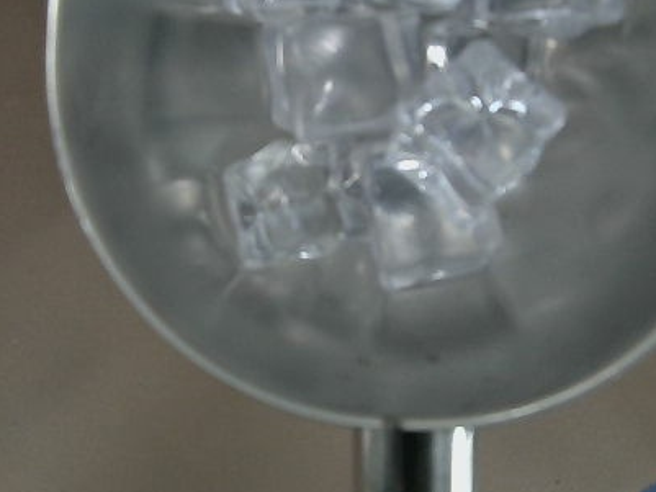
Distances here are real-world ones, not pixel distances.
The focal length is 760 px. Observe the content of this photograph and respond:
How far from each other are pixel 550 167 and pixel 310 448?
269mm

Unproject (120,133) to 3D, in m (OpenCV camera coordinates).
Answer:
(-0.029, -0.016, 0.104)

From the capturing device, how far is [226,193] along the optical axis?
0.102 metres

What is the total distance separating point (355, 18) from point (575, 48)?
0.031 metres

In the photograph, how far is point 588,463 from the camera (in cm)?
35.9

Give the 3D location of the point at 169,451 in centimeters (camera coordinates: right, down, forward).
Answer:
(-7.1, 9.2, 34.7)

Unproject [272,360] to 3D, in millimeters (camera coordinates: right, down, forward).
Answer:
(-6, 13, 89)

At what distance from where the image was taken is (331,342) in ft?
0.299

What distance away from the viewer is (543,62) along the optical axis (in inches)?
4.15

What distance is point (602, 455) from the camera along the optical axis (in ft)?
1.176

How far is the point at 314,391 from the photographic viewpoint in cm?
8.5

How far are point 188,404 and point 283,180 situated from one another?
0.261 m

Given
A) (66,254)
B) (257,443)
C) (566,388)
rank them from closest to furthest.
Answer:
(566,388)
(66,254)
(257,443)

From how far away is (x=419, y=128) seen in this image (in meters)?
0.101

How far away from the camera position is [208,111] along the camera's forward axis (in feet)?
0.348

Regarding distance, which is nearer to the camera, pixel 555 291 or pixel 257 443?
pixel 555 291

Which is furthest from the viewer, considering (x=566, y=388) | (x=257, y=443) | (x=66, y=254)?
(x=257, y=443)

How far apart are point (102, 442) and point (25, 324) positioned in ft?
0.206

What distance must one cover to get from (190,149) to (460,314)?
0.043 m

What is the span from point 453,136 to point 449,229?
0.042 ft

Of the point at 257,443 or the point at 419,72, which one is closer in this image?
the point at 419,72

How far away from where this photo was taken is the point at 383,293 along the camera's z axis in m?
0.097

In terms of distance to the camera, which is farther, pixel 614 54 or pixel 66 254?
pixel 66 254
